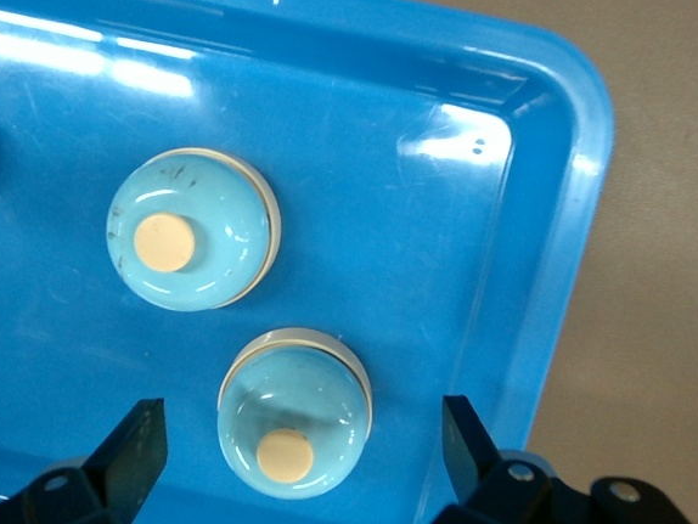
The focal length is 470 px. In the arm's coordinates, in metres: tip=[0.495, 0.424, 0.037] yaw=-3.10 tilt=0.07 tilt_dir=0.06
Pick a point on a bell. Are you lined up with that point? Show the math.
Bell: pixel (293, 427)
Where the gripper would land: (304, 401)
Gap right in the picture ≈ -0.004 m
Gap up in the picture ≈ -0.008 m
Picture right, in the arm's axes = (cos(yaw), sin(yaw)) = (cos(-3.10), sin(-3.10)) = (-0.999, -0.042)
Picture up, in the arm's axes = (-sin(yaw), cos(yaw)) = (0.042, -0.999)
Move = gap right · picture right + gap up · picture up = -0.004 · (-0.999, -0.042) + (-0.008) · (0.042, -0.999) = (0.004, 0.008) m
Target = tip + move = (0.495, 0.424) + (0.004, 0.008) = (0.499, 0.432) m
Length of the move = √(0.004² + 0.008²) = 0.009 m
Lined up (within 0.02 m)? 0.009 < 0.02, so yes
